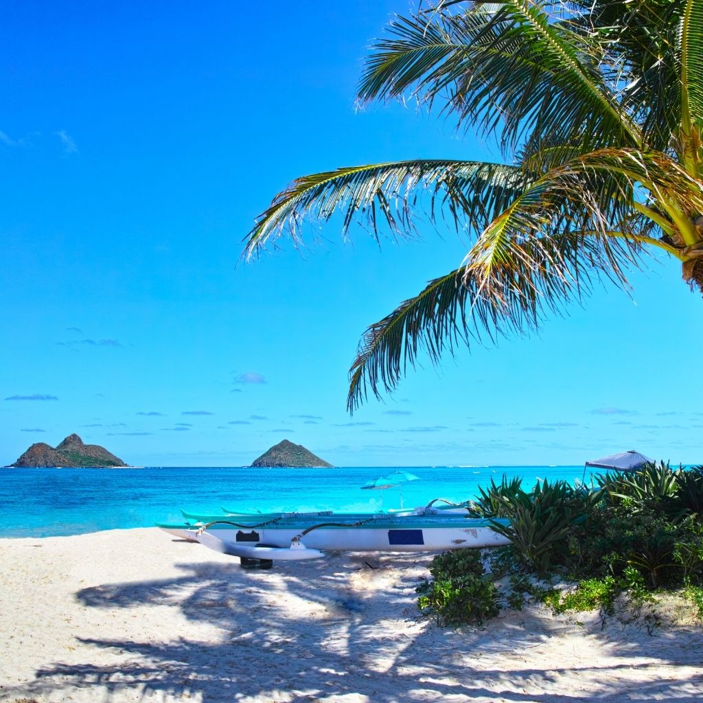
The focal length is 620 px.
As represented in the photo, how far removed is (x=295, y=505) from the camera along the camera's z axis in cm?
3353

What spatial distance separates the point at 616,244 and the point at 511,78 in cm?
190

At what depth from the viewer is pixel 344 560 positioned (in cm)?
860

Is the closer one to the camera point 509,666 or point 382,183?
point 509,666

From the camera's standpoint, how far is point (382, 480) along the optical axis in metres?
20.1

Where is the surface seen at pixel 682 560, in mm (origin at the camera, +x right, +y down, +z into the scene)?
(2955, 1865, 5559)

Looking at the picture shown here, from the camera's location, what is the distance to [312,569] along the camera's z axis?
8.25 metres

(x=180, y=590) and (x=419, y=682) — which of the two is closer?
(x=419, y=682)

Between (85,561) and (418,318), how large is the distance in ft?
17.9

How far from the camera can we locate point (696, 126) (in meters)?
5.11

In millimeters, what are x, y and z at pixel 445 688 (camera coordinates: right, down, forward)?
(635, 2282, 4223)

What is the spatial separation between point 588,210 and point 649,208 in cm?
128

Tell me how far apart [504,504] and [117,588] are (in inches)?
181

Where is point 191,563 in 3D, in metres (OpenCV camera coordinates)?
(-2.12, 2.80, 8.23)

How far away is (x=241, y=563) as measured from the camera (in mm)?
8156

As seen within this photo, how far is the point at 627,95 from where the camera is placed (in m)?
5.12

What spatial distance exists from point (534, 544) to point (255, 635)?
295 cm

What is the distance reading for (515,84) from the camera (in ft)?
17.3

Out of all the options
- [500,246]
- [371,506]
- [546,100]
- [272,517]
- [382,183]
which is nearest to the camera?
[500,246]

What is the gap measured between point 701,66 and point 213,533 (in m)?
8.25

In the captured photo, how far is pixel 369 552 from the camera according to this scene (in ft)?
29.1

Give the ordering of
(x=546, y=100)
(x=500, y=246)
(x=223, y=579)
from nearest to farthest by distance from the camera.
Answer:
(x=500, y=246), (x=546, y=100), (x=223, y=579)

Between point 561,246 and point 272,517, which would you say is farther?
point 272,517
